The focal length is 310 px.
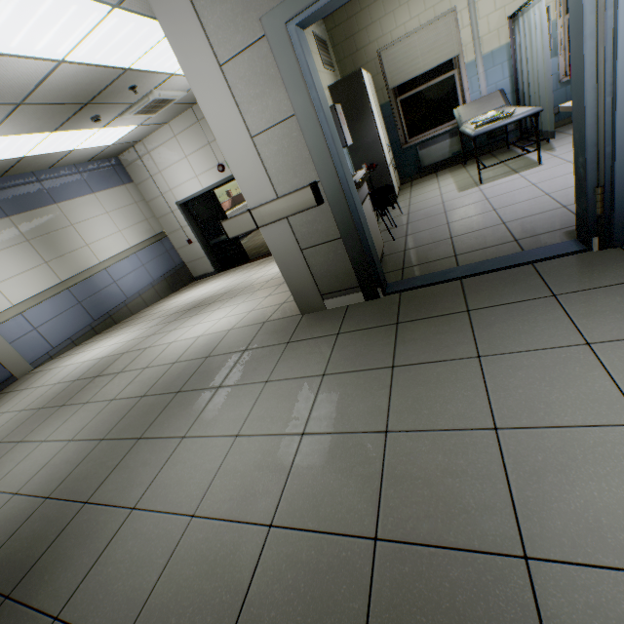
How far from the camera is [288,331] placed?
120 inches

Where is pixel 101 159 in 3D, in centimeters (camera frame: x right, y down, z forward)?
(-541, -393, 803)

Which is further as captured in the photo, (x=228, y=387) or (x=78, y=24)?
(x=78, y=24)

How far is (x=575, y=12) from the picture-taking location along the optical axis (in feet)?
5.64

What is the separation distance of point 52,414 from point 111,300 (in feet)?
15.0

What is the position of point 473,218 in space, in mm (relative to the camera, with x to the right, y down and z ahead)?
(1866, -1077, 3607)

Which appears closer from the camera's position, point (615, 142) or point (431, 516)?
point (431, 516)

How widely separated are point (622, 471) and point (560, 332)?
0.81 metres

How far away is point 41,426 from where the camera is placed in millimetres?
3473

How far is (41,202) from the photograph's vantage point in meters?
6.63

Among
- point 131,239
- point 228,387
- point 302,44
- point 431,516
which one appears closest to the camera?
point 431,516

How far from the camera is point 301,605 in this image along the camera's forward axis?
3.73 ft

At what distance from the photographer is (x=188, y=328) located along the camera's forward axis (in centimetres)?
451

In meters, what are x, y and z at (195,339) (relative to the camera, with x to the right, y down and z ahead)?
(-1.44, 0.34, 3.86)

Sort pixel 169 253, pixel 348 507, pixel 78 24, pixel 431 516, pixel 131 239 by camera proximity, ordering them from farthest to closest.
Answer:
pixel 169 253
pixel 131 239
pixel 78 24
pixel 348 507
pixel 431 516

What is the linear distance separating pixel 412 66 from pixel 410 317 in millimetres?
5742

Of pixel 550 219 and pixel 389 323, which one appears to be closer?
pixel 389 323

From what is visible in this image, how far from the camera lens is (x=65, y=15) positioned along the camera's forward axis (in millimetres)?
2916

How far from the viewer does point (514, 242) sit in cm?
277

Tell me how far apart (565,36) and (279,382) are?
728cm

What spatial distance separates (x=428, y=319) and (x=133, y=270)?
8187 mm

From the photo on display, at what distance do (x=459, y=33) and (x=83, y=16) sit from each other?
564 centimetres

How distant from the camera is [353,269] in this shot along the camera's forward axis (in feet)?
9.18
